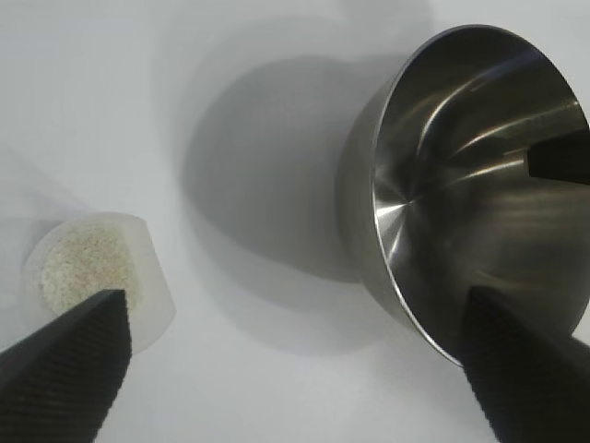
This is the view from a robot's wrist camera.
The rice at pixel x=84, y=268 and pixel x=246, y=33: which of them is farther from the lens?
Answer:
Pixel x=246, y=33.
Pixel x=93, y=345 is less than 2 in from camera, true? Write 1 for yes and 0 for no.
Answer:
0
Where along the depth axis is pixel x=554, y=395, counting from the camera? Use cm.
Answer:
Approx. 8.5 cm.
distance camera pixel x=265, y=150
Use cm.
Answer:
Approx. 34.9 cm.
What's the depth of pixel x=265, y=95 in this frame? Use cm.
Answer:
Approx. 35.4 cm.
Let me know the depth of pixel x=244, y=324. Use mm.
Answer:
Approx. 333 mm.
